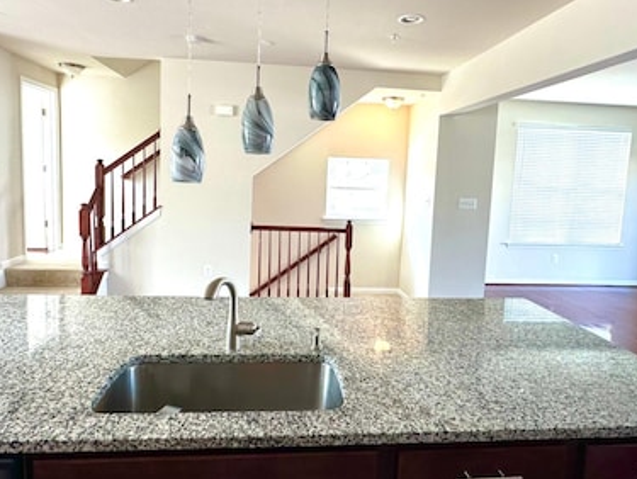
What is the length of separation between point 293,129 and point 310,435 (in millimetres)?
4123

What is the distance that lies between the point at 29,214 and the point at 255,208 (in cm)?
267

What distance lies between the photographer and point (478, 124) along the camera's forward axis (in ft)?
16.9

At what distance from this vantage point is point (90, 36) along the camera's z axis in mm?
3986

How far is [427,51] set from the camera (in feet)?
13.3

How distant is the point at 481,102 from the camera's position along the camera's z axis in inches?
165

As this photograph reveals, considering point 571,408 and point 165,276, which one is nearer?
point 571,408

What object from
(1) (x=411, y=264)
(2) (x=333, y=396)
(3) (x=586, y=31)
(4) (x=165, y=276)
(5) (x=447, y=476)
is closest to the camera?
(5) (x=447, y=476)

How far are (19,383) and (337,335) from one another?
3.39ft

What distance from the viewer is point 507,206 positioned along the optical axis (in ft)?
22.2

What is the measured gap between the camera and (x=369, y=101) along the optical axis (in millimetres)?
5958

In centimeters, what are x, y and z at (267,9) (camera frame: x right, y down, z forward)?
(-34, -153, 308)

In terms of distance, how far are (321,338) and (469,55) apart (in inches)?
132

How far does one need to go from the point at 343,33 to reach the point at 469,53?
4.02 ft

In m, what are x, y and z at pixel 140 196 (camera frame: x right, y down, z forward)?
(-2.18, -0.54, 5.79)

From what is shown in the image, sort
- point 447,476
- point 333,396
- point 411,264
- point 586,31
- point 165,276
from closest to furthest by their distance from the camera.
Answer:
point 447,476 → point 333,396 → point 586,31 → point 165,276 → point 411,264

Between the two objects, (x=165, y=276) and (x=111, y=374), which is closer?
(x=111, y=374)

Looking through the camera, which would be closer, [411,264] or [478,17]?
[478,17]

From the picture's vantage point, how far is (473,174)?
520 cm

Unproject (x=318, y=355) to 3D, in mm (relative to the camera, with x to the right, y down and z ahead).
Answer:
(1, 397, 1659)

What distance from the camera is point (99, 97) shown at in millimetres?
5906

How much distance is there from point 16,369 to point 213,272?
142 inches

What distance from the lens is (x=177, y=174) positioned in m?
1.83
